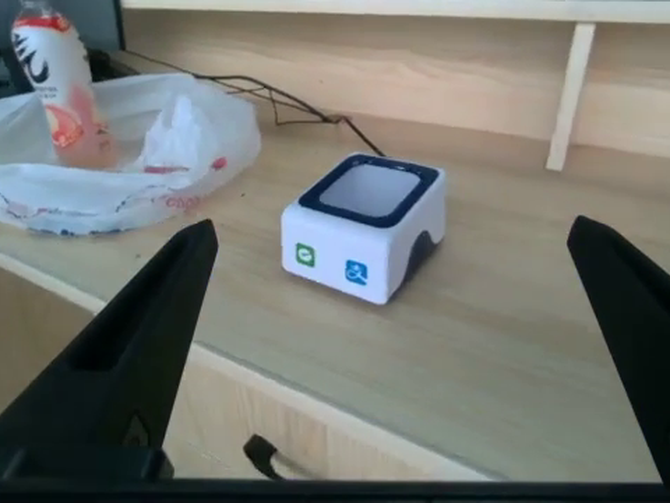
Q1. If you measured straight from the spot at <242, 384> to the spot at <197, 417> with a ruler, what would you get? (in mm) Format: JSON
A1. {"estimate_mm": 97}

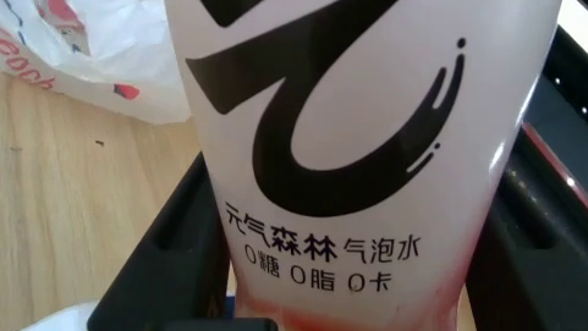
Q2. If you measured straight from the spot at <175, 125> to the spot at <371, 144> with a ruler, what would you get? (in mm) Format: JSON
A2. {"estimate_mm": 367}

